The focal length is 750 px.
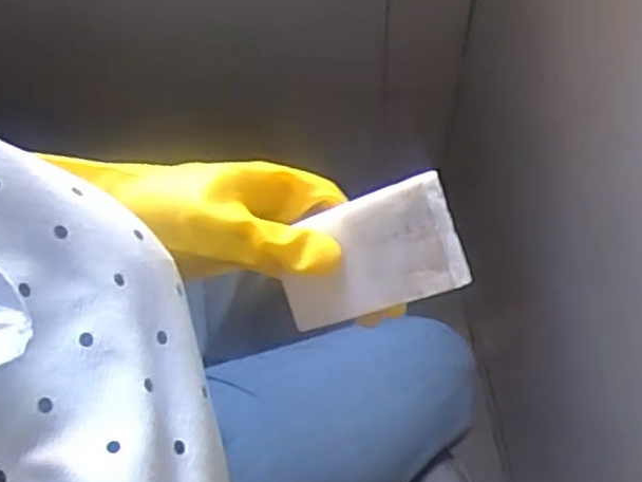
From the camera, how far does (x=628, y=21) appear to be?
0.738 metres

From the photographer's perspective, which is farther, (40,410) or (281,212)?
(281,212)

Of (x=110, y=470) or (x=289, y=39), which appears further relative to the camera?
(x=289, y=39)

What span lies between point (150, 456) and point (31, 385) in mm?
49

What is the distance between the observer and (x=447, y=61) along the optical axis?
0.918 meters

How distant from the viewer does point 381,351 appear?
671 mm

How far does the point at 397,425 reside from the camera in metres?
0.631

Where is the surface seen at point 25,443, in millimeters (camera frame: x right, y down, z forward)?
(-100, 69, 260)

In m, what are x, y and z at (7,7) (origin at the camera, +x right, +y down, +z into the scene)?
(-0.318, -0.237, 0.785)

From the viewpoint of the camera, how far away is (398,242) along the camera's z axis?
0.362 m

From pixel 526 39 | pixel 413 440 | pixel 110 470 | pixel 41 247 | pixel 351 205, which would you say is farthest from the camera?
pixel 526 39

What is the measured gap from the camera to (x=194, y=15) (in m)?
0.828

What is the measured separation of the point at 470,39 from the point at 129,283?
687mm

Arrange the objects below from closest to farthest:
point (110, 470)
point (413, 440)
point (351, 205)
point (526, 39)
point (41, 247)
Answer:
1. point (110, 470)
2. point (41, 247)
3. point (351, 205)
4. point (413, 440)
5. point (526, 39)

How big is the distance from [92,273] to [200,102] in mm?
673

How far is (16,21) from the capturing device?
79.9 cm

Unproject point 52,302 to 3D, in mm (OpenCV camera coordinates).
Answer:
(-100, 23, 284)

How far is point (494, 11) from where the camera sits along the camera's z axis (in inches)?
33.12

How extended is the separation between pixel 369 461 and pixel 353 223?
0.307 metres

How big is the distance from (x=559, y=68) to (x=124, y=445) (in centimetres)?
71.2

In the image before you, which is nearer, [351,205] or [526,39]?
[351,205]

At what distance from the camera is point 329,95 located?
969 millimetres

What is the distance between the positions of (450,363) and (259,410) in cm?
18.1
